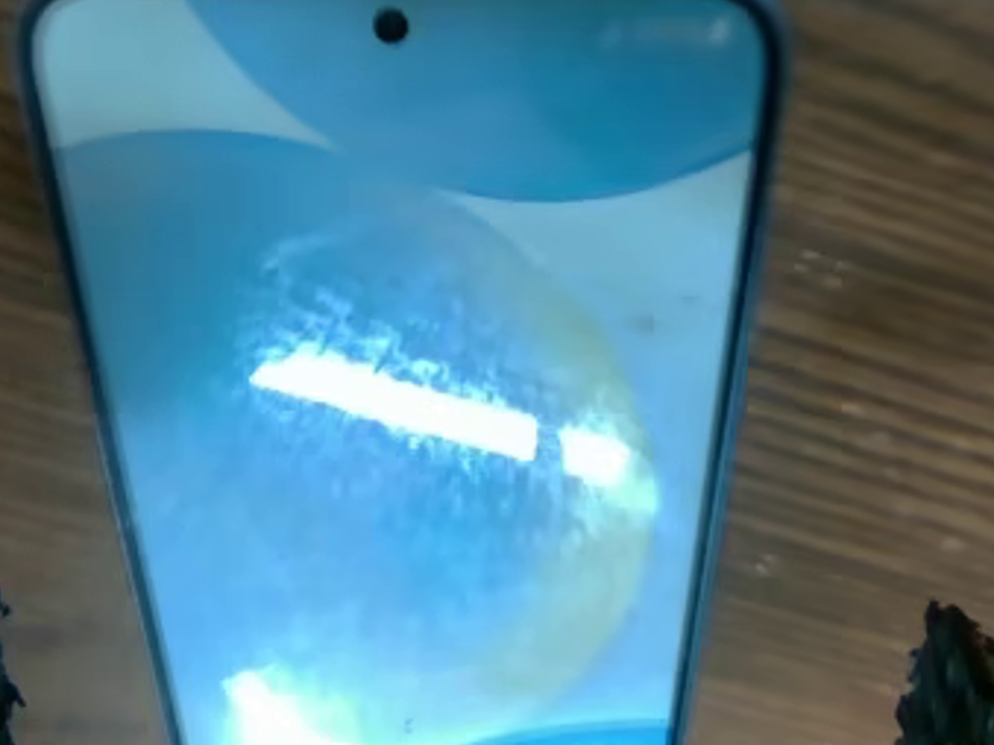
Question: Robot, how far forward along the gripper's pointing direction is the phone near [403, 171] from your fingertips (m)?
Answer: Approximately 0.023 m.

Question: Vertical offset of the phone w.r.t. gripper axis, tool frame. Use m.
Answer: Nudge it 0.044 m up.

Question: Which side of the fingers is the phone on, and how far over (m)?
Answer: Should be 0.006 m left.

